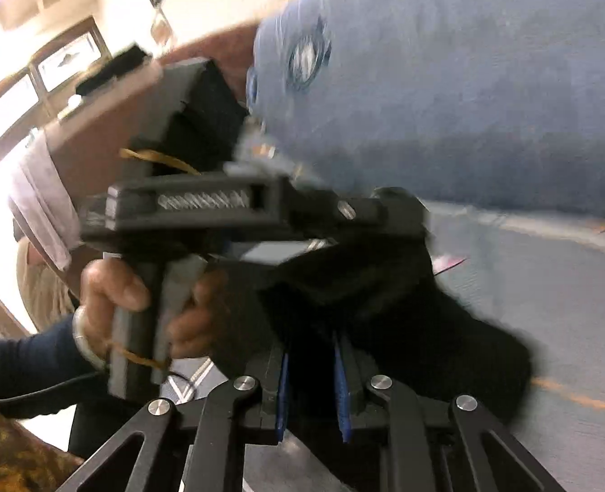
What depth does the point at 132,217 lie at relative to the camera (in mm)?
87

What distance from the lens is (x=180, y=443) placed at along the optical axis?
0.063 metres

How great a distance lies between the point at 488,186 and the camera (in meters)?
0.315

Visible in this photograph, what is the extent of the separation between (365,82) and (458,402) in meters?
0.457

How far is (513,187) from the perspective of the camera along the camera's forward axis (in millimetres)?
284

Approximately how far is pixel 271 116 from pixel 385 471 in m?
0.685

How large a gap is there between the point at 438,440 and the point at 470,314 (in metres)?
0.167

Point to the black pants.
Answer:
(417,322)

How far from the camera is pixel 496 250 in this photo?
0.788 ft

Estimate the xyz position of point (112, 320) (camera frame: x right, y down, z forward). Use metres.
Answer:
(-0.114, 0.043, 0.134)

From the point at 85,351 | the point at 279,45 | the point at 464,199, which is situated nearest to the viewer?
the point at 85,351

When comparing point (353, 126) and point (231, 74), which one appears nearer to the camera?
point (353, 126)

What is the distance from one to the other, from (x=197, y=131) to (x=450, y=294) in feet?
0.777

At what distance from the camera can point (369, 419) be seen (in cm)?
6.8

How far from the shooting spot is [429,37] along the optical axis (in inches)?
10.92

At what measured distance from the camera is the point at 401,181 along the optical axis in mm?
430

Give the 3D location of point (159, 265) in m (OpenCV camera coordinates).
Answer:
(-0.074, 0.010, 0.131)

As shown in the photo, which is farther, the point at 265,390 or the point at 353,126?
the point at 353,126
